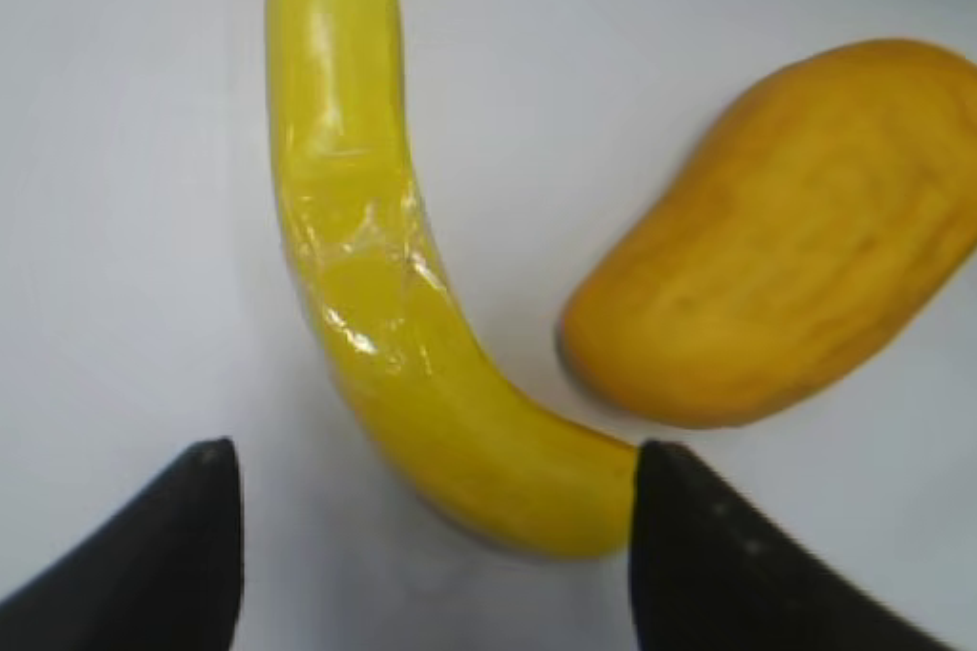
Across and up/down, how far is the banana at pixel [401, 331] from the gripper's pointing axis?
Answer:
0.007 m to the left / 0.027 m down
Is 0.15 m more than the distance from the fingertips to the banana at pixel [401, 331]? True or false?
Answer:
True
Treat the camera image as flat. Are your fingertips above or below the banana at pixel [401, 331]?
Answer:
Below
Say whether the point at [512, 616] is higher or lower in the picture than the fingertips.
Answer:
Lower
